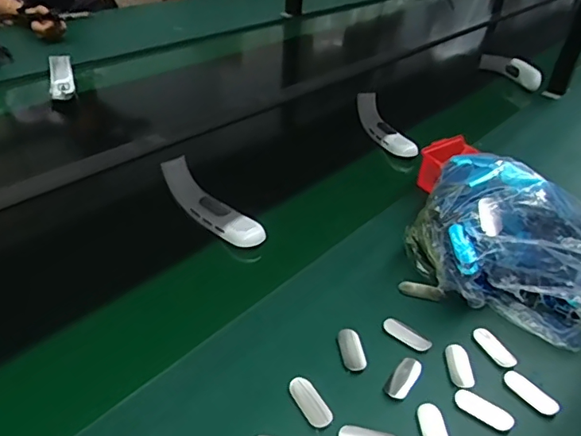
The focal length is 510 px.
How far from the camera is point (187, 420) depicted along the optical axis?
0.471 metres

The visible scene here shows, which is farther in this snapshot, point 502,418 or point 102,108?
point 102,108

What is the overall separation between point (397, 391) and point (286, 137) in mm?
1258

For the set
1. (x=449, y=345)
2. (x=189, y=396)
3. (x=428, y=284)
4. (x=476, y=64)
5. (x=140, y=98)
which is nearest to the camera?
(x=189, y=396)

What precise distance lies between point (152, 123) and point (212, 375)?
1.315m

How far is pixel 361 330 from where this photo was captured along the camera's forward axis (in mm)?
577

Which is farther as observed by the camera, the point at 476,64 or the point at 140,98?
the point at 140,98

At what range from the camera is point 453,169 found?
2.383ft

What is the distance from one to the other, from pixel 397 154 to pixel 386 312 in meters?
0.419

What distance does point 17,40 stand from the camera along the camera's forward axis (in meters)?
1.300

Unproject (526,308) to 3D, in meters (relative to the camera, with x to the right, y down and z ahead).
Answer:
(0.293, 0.112, 0.620)

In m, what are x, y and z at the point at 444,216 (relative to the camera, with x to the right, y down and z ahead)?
(0.199, -0.002, 0.652)

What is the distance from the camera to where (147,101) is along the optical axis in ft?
5.387

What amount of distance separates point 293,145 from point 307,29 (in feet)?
4.237

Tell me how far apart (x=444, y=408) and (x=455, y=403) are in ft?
0.050

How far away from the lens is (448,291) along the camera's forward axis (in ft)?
2.038

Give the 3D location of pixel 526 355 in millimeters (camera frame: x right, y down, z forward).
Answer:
(268, 156, 565)

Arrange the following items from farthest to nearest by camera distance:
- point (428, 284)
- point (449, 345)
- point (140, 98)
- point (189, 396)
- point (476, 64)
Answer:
1. point (140, 98)
2. point (476, 64)
3. point (428, 284)
4. point (449, 345)
5. point (189, 396)

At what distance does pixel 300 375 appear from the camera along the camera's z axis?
20.54 inches

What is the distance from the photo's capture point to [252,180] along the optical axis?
5.756 ft

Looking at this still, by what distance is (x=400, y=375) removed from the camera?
0.529 metres

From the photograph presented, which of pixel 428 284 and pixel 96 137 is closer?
pixel 428 284

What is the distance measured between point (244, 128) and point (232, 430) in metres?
1.326
